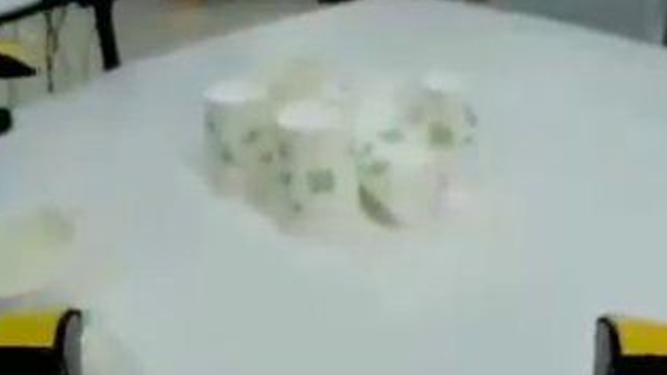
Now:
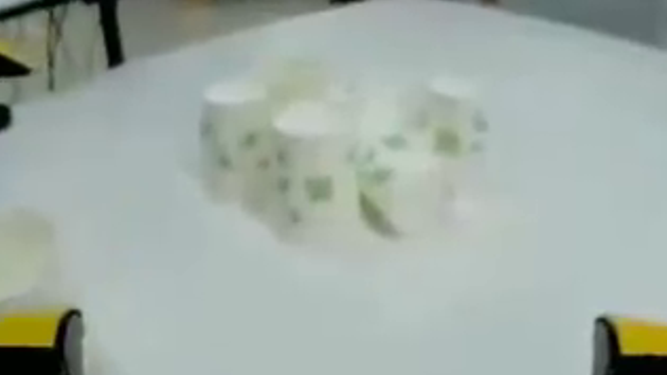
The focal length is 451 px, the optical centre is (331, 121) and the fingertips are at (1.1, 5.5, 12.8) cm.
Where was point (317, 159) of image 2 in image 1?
[318, 152]
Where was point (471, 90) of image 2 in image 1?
[460, 84]
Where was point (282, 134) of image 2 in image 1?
[284, 130]
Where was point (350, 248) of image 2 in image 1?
[351, 240]
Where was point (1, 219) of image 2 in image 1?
[21, 213]
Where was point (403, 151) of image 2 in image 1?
[399, 145]
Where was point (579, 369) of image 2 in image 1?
[578, 368]
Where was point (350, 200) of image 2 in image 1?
[350, 192]
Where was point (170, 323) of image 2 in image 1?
[179, 314]
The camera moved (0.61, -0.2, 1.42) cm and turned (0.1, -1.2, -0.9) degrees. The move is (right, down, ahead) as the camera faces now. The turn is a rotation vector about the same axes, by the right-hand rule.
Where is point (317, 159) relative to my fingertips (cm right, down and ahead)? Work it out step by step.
In image 1: (318, 152)
Lens distortion: small
With the camera's turn undone = (318, 152) rotated by (-0.1, 1.2, 0.9) degrees = (327, 153)
Shift in x = 327 - 317 = 10 px
Pixels from centre = 327 - 331 = -4 px
Depth = (focal length × move right - pixels from centre × move ahead) / shift = (451 × 0.61 - (-4) × 1.42) / 10 = (275.11 - (-5.68)) / 10 = 280.79 / 10 = 28.1 cm
Right of the camera = (x - centre x) × depth / focal length = (317 - 331) × 28.1 / 451 = -0.9 cm
Down from the camera = (y - centre y) × depth / focal length = (159 - 121) × 28.1 / 451 = 2.4 cm
Offset = (right, down, depth) - fingertips = (-0.9, 2.4, 28.1) - (1.1, 5.5, 12.8) = (-2.0, -3.1, 15.3) cm
If I closed now, would that point be between the fingertips? no
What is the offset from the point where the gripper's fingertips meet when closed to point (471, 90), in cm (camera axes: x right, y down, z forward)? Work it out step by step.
In image 1: (460, 84)
Lens distortion: small
With the camera's turn undone = (460, 84) rotated by (-0.1, 1.2, 0.9) degrees = (471, 87)
Shift in y = 87 - 90 = -3 px, too small to triangulate
Depth ≈ 34.1 cm
Right of the camera ≈ 11.0 cm
Down from the camera ≈ -2.4 cm
Offset = (right, down, depth) - fingertips = (11.0, -2.4, 34.1) - (1.1, 5.5, 12.8) = (9.9, -7.9, 21.3) cm
If I closed now, would that point be between the fingertips? no
